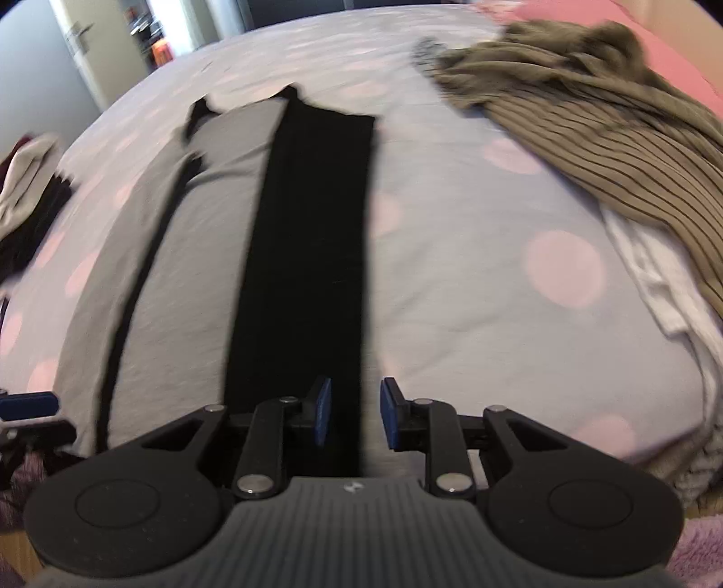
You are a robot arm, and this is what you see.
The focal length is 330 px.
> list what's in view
gripper, spotted sheet, several pieces of clothing or fabric, door
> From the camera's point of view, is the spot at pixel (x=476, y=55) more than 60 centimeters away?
no
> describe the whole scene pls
A gripper with two blue-tipped fingers is facing a bed-like surface with a polka-dot cover. A folded grey and black fabric item lies flat on the left, and a brownish striped cloth is bunched up on the right. A door and some clutter are blurry in the background.
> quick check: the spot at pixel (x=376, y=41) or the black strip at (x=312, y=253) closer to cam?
black strip at (x=312, y=253)
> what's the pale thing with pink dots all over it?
a sheet or bed cover
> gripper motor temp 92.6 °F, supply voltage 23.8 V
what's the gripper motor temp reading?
92.6 °F
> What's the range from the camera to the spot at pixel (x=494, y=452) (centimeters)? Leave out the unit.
7.3
